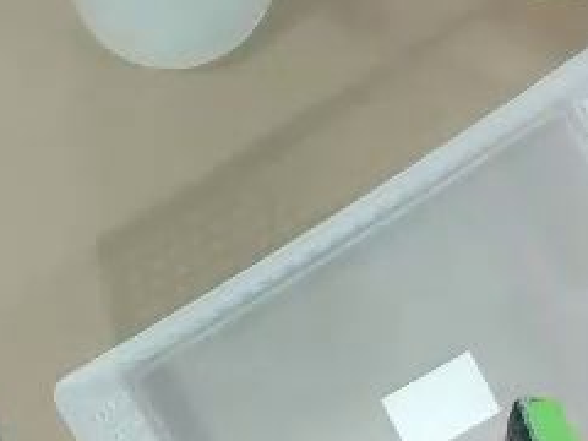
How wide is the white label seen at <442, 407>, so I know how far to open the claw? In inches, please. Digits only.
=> 2.0
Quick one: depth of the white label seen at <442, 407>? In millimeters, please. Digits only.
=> 426
